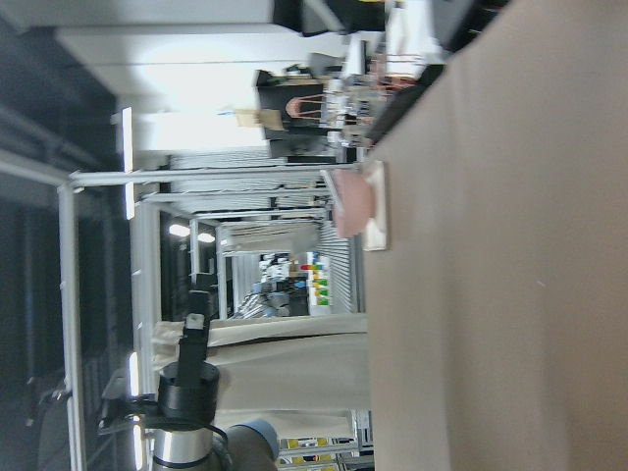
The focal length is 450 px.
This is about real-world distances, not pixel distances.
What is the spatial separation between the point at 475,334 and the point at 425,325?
0.181 metres

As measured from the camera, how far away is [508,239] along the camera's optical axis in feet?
1.431

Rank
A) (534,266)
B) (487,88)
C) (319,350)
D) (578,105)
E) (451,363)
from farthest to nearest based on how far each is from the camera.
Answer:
(319,350), (451,363), (487,88), (534,266), (578,105)

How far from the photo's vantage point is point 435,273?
2.122ft

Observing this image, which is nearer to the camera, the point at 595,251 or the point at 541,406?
the point at 595,251

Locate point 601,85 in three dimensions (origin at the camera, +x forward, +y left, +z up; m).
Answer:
(0.291, -0.185, 0.096)

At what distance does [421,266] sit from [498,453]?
275 mm

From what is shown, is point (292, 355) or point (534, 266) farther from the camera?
point (292, 355)

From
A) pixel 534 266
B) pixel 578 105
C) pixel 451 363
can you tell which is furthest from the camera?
pixel 451 363

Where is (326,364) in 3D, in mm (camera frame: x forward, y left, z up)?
(1784, -43, -513)

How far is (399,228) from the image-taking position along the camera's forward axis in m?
0.791

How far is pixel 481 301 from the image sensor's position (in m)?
0.513

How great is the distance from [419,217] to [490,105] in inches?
10.61

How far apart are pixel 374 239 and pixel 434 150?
0.386 m

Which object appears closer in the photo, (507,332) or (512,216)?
(512,216)

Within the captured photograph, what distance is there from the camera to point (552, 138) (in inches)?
13.77

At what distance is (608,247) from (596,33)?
0.141 m

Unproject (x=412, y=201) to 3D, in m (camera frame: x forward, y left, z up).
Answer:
(0.708, -0.152, 0.051)

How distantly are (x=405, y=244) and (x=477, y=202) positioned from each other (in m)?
0.286

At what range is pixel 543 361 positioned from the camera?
0.408 m

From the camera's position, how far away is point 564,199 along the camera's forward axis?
1.136ft

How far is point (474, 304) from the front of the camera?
0.532 metres

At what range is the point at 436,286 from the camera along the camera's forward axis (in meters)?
0.649
